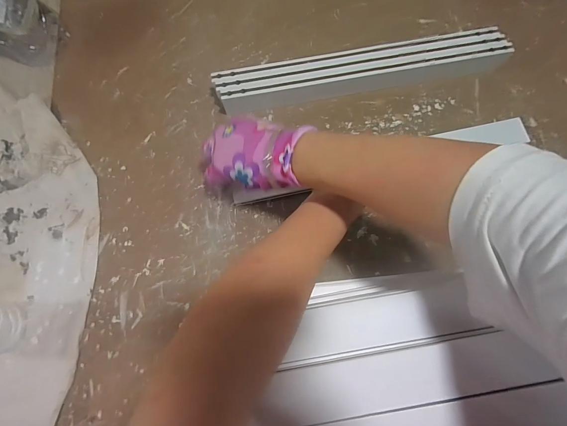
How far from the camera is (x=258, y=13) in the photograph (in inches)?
19.16

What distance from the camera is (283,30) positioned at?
0.482 metres

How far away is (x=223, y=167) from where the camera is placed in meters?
0.312

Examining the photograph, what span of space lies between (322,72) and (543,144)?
1.128 ft

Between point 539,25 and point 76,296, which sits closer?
point 76,296

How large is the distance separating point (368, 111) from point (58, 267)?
0.502m

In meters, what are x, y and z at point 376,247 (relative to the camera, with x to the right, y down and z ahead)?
(0.129, 0.048, 0.398)

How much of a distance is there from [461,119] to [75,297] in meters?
0.610

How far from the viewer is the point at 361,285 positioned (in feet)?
1.146

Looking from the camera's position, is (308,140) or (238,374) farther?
(308,140)

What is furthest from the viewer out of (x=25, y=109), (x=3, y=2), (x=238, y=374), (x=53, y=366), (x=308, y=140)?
(x=25, y=109)

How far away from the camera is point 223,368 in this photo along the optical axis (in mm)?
166

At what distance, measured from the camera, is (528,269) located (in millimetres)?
162

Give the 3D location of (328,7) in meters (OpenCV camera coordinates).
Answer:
(0.076, -0.353, 0.494)

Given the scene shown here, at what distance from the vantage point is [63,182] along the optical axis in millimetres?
415

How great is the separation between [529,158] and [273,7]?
480mm

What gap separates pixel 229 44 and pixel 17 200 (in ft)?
1.306

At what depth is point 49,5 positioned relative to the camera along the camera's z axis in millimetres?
490

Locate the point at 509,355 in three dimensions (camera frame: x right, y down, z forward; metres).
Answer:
(0.177, 0.112, 0.226)

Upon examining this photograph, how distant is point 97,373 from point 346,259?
35.0cm

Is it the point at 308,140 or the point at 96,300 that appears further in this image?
the point at 96,300

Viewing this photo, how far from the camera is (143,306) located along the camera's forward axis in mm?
383

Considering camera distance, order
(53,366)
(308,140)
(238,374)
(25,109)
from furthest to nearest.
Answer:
(25,109) > (53,366) > (308,140) > (238,374)
